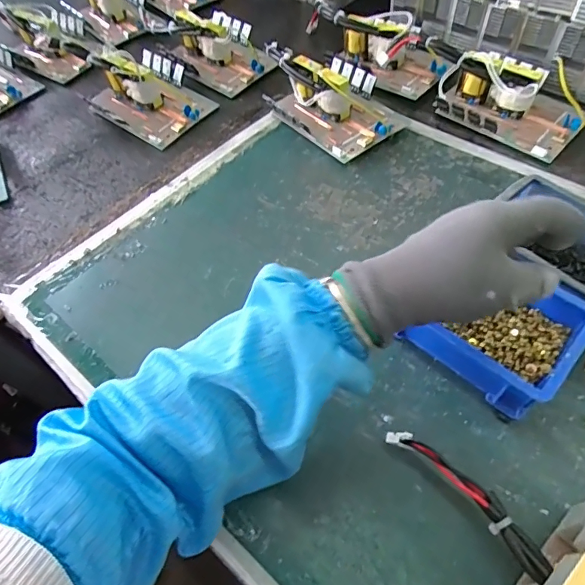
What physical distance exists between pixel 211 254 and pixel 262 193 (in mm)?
104

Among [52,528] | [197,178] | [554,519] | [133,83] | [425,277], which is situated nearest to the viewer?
[52,528]

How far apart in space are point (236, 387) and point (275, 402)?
0.083 ft

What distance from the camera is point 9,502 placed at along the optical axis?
0.691 feet

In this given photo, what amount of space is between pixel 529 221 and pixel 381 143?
0.320 meters

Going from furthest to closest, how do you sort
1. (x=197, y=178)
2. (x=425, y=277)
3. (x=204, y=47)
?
(x=204, y=47)
(x=197, y=178)
(x=425, y=277)

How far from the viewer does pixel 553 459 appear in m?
0.334

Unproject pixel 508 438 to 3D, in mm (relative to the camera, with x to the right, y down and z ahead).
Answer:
(168, 114, 344)

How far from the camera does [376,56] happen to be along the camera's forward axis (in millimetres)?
627

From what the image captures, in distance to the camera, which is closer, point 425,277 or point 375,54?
point 425,277

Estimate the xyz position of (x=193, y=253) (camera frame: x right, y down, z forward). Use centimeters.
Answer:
(-10.6, -4.1, 47.1)

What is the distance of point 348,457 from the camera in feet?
1.131

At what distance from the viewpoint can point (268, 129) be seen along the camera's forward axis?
1.954ft

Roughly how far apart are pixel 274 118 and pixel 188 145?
124mm

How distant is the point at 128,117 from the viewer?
0.625m

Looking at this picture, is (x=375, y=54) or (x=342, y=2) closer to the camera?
(x=375, y=54)

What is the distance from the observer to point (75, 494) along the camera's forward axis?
8.66 inches

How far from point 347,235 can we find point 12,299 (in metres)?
0.357

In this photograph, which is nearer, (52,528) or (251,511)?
(52,528)

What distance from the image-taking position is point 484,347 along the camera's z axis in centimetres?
35.2

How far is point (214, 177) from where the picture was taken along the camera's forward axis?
0.547 m

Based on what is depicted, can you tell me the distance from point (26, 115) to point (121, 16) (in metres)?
0.296

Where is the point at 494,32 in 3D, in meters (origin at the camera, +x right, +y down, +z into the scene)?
(0.272, -0.351, 0.594)
